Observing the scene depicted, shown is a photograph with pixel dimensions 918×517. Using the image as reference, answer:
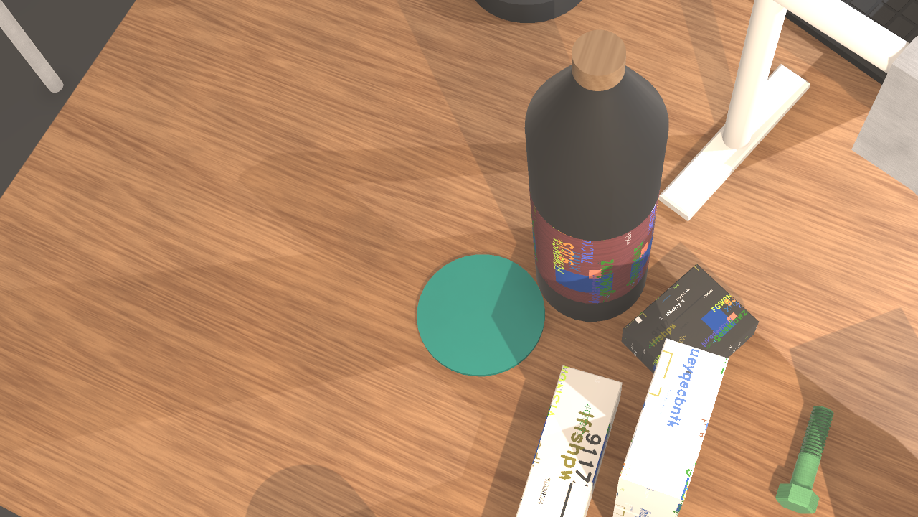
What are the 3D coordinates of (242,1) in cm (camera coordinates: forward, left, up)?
(106.6, 19.7, 23.3)

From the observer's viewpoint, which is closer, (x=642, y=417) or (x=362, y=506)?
(x=642, y=417)

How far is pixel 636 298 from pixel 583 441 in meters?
0.13

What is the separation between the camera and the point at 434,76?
101.6 cm

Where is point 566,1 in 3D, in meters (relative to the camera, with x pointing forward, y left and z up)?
(1.010, -0.092, 0.221)

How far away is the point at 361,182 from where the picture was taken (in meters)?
0.98

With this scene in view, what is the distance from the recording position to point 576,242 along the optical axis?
0.78 m

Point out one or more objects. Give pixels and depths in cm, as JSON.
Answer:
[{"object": "bolt", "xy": [807, 465], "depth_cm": 83.6}, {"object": "box", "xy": [669, 432], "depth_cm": 69.6}]

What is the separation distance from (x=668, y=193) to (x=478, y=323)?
185mm

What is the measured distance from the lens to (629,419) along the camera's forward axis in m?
0.88

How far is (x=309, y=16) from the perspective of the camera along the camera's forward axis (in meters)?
1.05

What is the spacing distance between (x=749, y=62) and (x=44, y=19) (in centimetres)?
174.4

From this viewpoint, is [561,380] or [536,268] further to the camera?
[536,268]

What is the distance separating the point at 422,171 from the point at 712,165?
0.779ft

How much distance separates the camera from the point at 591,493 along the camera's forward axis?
2.757ft

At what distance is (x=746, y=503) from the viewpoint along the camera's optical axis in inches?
33.42

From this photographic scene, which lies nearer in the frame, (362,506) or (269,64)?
(362,506)

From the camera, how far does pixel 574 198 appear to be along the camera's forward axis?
0.72 m
